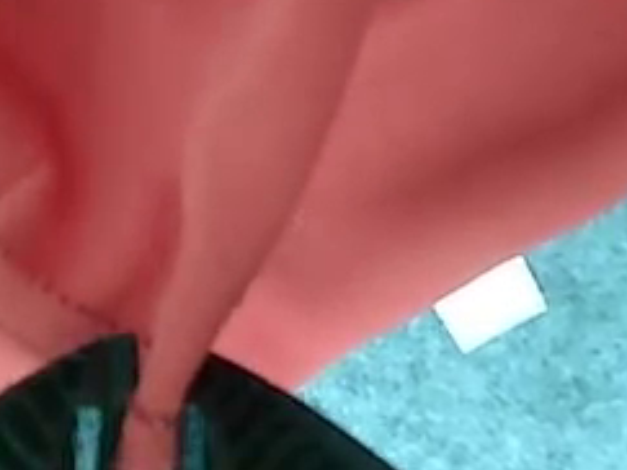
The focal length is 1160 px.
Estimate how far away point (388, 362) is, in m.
0.179
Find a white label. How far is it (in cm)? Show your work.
Location: (494, 303)
Opposite edges: (445, 330), (538, 280)
Size in pixels = √((538 − 445)² + (330 − 280)²) = 106 px
Real size ≈ 1.6 cm
Distance from the camera = focal length × real size ÷ size in pixels = 1160 × 1.6 ÷ 106 = 17.5 cm
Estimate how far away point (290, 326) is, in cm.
16.1
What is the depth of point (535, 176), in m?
0.153
